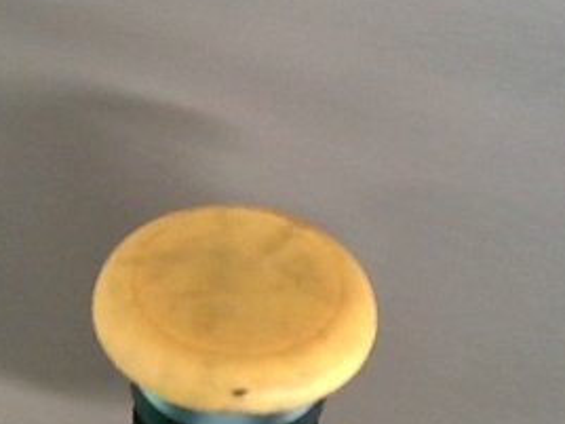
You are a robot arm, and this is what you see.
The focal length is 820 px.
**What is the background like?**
A plain, blurry grey surface

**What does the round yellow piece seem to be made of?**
It looks like smooth plastic or rubber, with some smudges on it.

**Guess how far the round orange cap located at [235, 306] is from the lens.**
About 10.7 cm.

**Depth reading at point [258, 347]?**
About 10.3 cm.

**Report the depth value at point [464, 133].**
About 16.4 cm.

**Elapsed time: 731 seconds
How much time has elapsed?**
731 seconds

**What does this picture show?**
A rounded yellow disc-shaped piece sits on top of a dark, shiny part at the bottom of the view, against a plain grey background.

